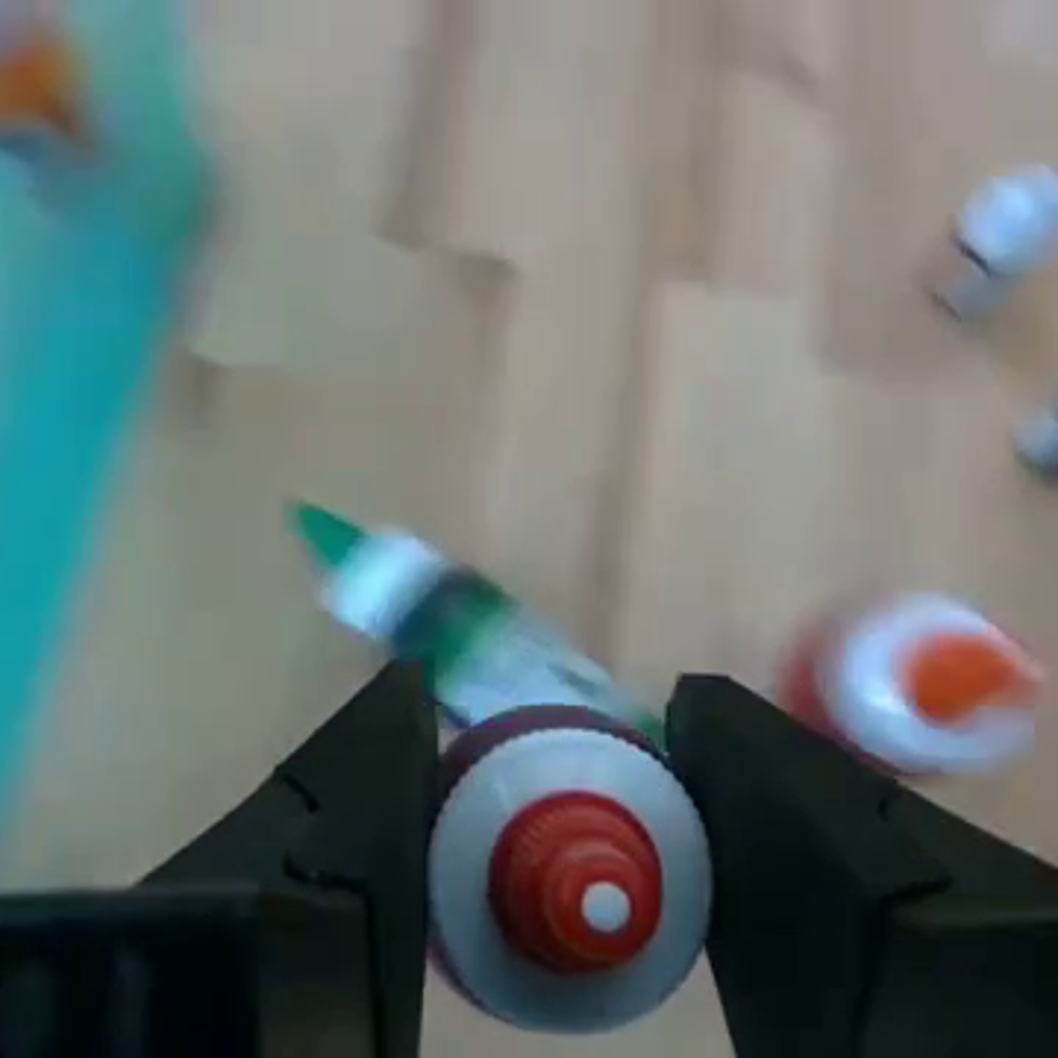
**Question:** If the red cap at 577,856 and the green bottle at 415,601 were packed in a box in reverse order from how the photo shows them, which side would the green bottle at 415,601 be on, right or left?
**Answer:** Right

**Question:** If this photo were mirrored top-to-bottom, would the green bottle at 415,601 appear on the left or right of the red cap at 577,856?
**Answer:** Left

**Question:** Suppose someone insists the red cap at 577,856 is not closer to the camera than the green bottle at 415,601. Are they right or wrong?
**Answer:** Wrong

